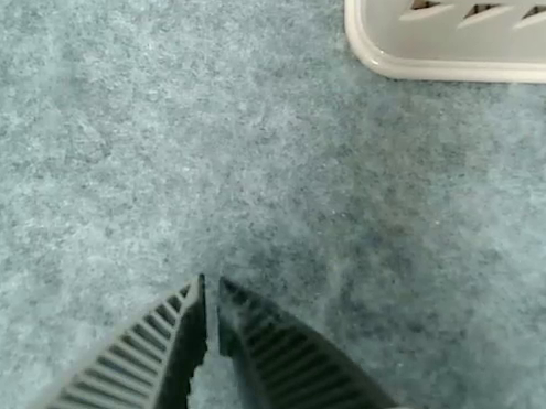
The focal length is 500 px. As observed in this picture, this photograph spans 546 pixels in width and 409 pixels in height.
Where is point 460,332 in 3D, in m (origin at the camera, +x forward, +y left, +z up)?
(0.153, -0.055, -0.038)

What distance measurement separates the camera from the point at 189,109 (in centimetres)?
15.4

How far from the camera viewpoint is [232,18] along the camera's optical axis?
6.25 inches

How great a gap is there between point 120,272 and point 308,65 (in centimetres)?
8.6

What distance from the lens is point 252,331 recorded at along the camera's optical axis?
4.10 inches

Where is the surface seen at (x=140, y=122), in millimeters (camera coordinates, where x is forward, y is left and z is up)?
(153, 41, 25)

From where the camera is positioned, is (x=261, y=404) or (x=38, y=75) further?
(x=38, y=75)

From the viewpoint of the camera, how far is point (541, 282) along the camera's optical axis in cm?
15.7

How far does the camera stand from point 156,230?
0.490 ft

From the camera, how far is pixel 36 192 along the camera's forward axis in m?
0.15

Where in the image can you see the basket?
(475, 14)

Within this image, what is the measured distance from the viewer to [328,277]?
15.2 centimetres

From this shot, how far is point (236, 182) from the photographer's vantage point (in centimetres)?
15.3

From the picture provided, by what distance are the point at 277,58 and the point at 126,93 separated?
0.05 m

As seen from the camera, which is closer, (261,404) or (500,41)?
(261,404)

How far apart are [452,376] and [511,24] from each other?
0.10 metres

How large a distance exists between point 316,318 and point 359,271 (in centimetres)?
1.9
